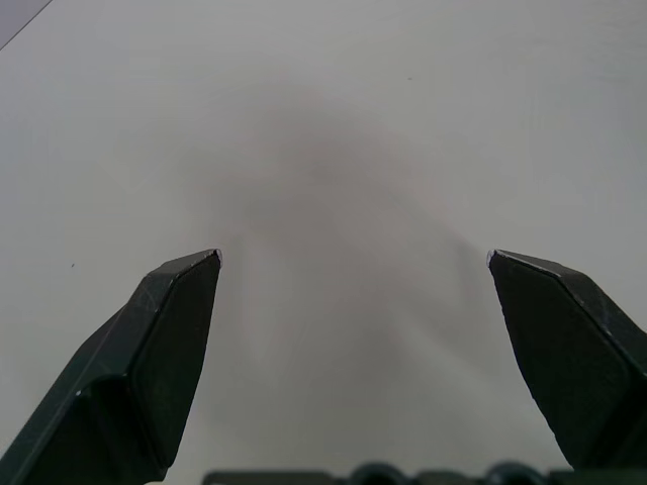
(1) I want to know how far the point at <585, 335> is from the camera.
Options: 4.5 cm | 6.6 cm | 9.6 cm
Solution: 6.6 cm
(2) I want to know how far the point at <437, 323> is from the camera.
Options: 21.8 cm | 11.5 cm
Solution: 11.5 cm
(3) I want to know how far the point at <509, 264> is from the camera.
Options: 5.8 cm | 9.3 cm | 3.7 cm | 2.3 cm
Solution: 9.3 cm
(4) I want to know how far the point at <594, 366> is from the camera.
Options: 6.4 cm | 13.9 cm | 30.3 cm | 65.8 cm
Solution: 6.4 cm
(5) I want to know how far the point at <169, 427> is from the camera.
Options: 6.8 cm | 10.5 cm
Solution: 6.8 cm
(6) I want to know how far the point at <531, 305> is from the camera.
Options: 5.2 cm | 3.3 cm | 2.1 cm | 8.3 cm
Solution: 8.3 cm
(7) How far apart, point to point, are the point at <169, 427> and the point at <509, 264>?
Options: 4.7 cm | 7.8 cm
Solution: 7.8 cm
(8) I'd like the distance from the camera to the point at <183, 394>.
Options: 4.1 cm | 7.4 cm
Solution: 7.4 cm
